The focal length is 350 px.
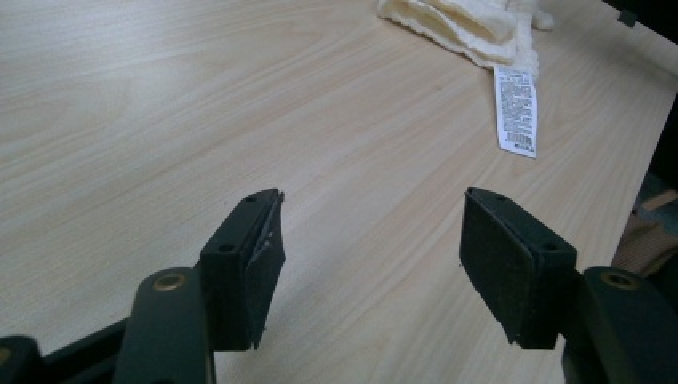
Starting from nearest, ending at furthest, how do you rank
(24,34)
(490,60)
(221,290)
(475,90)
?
(221,290), (24,34), (475,90), (490,60)

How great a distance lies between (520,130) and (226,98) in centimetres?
19.9

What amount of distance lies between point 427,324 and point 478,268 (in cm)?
7.5

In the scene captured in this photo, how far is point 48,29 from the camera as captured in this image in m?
0.193

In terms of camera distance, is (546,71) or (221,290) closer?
(221,290)

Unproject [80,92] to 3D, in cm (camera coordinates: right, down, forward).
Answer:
(-13.2, -5.1, 17.6)

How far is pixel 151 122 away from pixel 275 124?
0.064 m

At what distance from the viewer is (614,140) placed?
0.277 m

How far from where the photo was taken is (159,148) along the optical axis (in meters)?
0.170

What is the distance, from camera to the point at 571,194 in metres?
0.227

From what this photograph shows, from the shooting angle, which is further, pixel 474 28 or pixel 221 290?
pixel 474 28

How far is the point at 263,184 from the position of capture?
17.3 cm

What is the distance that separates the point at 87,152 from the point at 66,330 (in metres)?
0.079

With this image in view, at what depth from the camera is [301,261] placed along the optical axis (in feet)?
0.513

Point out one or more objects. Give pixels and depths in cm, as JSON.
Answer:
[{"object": "cloth", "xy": [470, 20], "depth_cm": 29.4}]

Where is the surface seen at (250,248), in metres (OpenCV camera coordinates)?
(-0.019, 0.012, 0.074)

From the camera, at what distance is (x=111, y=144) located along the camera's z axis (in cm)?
16.4

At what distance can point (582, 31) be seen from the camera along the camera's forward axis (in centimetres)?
38.7
